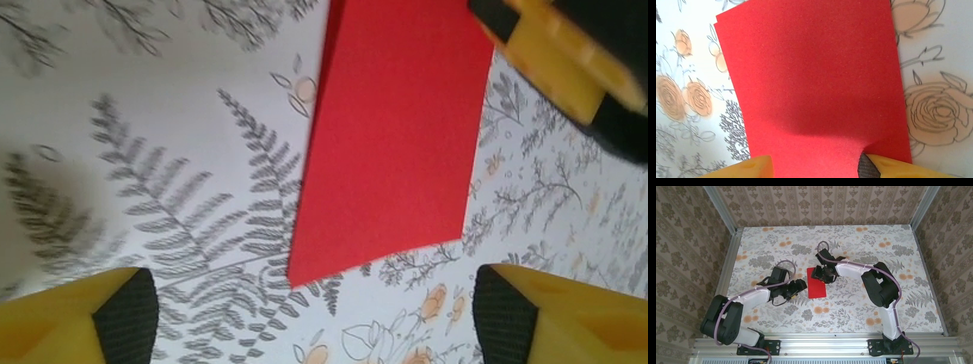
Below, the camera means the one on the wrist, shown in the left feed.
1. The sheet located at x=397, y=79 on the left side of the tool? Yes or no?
No
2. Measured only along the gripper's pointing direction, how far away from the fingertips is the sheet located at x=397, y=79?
Approx. 8.0 centimeters
